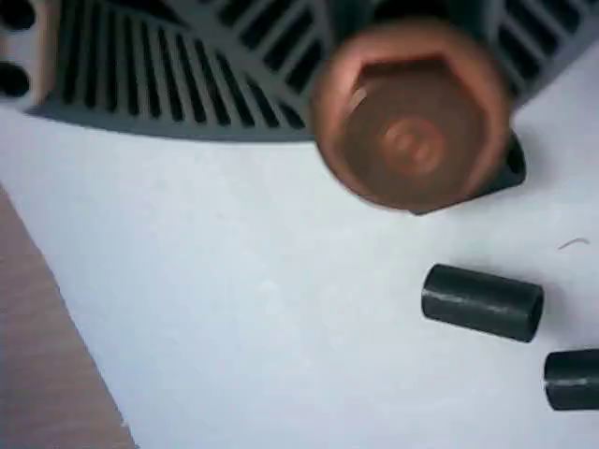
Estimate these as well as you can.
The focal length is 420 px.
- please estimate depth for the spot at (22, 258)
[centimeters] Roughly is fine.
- About 21 cm from the camera.
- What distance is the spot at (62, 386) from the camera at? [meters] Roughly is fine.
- I'd say 0.20 m.
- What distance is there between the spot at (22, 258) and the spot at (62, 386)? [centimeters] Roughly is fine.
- Somewhere around 7 cm.
